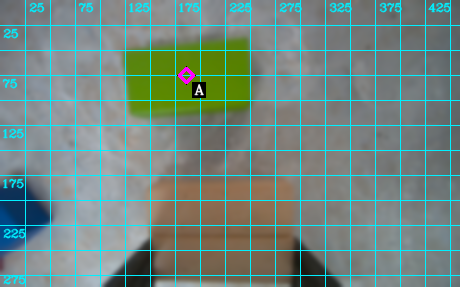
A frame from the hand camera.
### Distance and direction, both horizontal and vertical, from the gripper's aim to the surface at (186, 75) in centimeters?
Left by 1.6 centimetres, up by 8.4 centimetres

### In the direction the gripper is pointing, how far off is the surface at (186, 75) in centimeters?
About 2.3 centimetres

